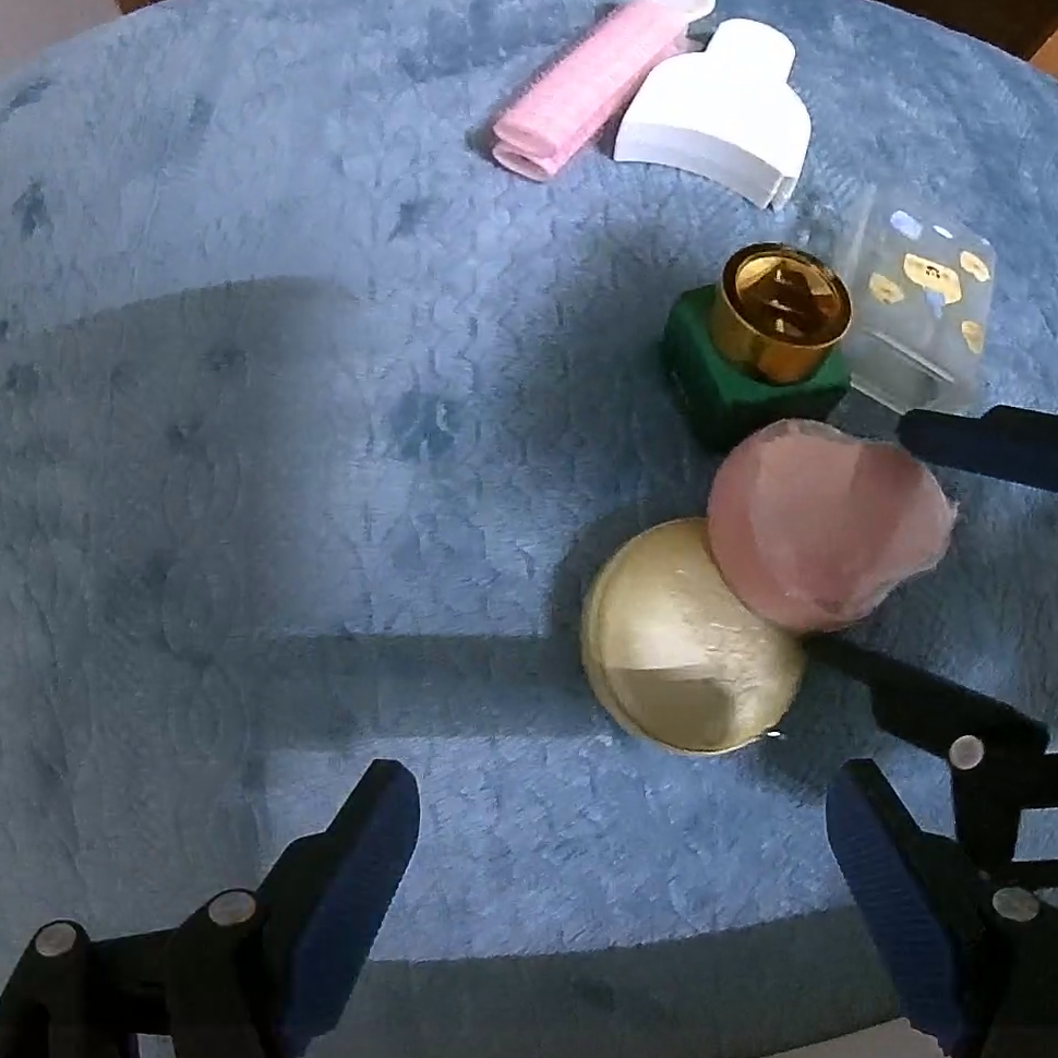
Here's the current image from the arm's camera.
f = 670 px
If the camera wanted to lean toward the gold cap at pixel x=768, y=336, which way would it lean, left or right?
Right.
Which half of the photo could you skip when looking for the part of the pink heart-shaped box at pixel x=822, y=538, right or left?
Left.
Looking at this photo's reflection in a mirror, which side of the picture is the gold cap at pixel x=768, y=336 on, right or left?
Left.
